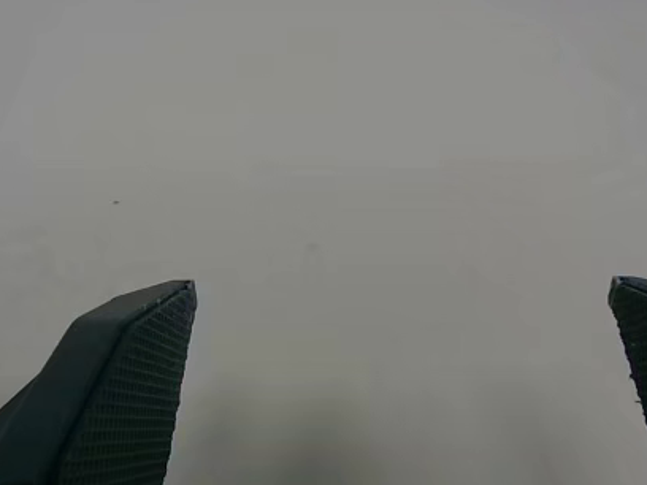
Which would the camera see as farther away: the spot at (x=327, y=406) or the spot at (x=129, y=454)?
The spot at (x=327, y=406).
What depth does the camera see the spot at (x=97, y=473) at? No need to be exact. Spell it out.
Seven centimetres.
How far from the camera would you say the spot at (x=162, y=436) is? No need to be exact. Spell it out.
Nine centimetres.
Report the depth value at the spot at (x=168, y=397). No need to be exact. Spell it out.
Nine centimetres.
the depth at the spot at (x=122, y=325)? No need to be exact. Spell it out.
Eight centimetres.
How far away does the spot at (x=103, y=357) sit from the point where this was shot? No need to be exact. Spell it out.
Seven centimetres.
